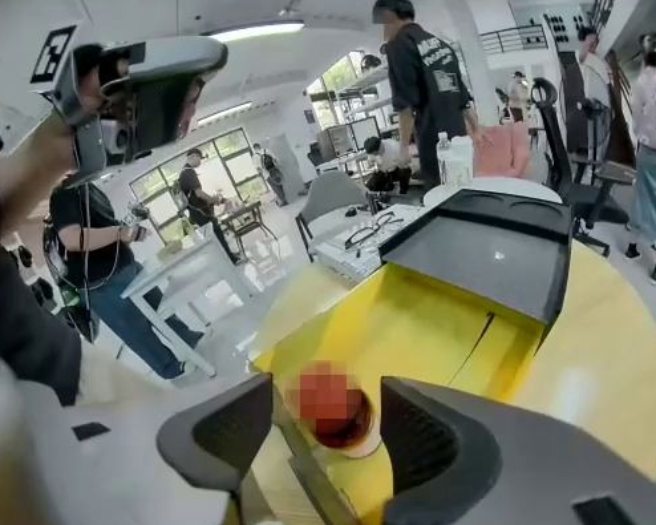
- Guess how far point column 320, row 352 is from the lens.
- about 23.5 cm
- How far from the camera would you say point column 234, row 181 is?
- about 526.2 cm
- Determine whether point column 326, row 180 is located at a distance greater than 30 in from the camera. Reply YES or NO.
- YES
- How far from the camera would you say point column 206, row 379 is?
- about 121.7 cm
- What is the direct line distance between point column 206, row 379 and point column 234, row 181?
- about 542.7 cm
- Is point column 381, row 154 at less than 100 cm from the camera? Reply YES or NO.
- NO
